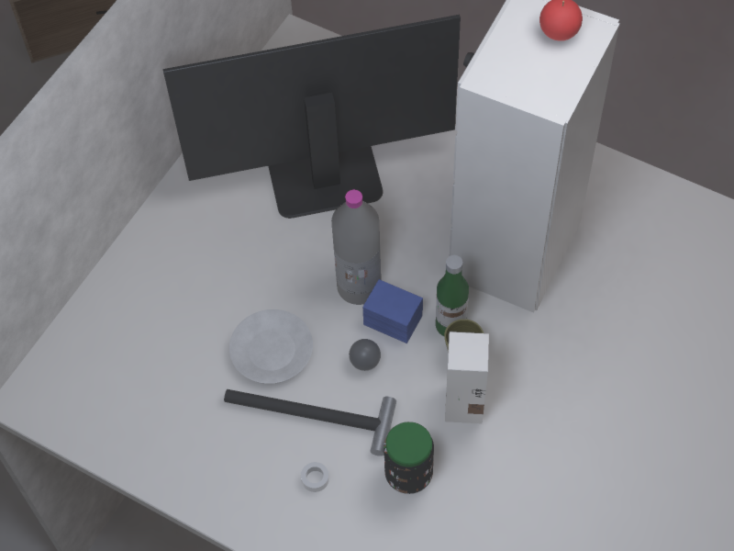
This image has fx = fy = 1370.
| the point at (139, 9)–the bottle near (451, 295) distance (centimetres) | 77 |
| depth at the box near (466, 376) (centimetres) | 240 |
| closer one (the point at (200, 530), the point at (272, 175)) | point at (200, 530) |
